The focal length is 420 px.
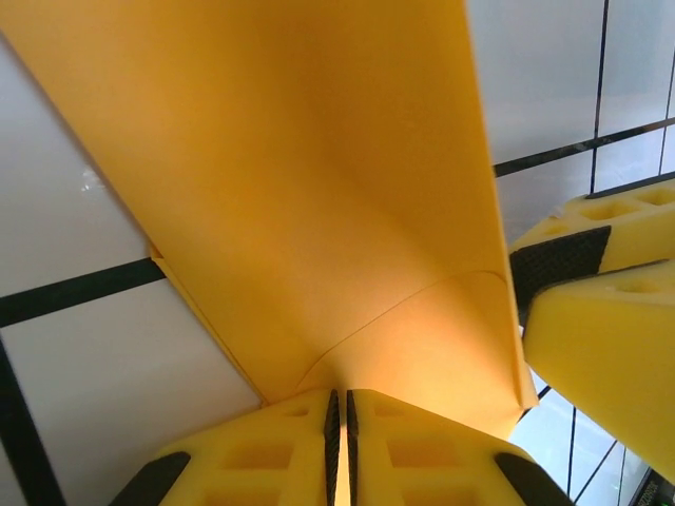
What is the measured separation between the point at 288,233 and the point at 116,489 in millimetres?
51

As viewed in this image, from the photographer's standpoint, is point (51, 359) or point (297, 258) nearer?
point (51, 359)

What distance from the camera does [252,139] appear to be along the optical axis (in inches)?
2.77

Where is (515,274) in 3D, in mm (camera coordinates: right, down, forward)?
(40, 4, 92)

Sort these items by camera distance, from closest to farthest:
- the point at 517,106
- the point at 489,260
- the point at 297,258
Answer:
the point at 297,258 → the point at 489,260 → the point at 517,106

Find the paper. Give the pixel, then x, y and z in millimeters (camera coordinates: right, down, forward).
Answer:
(316, 190), at (-4, -12, 79)

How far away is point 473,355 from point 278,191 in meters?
0.070

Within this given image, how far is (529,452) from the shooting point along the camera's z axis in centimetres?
18.1

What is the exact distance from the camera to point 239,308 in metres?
0.075

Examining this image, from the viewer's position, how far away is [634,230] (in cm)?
8.7

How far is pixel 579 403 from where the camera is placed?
2.74 inches

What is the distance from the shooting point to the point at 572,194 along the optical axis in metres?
0.163

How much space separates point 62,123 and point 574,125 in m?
0.163

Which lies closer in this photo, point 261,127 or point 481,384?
point 261,127

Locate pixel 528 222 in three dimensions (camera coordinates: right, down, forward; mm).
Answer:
(67, -11, 144)

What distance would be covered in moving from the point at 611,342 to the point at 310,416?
51 millimetres

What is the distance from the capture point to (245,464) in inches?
2.72

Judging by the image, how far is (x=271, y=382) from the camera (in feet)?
0.271
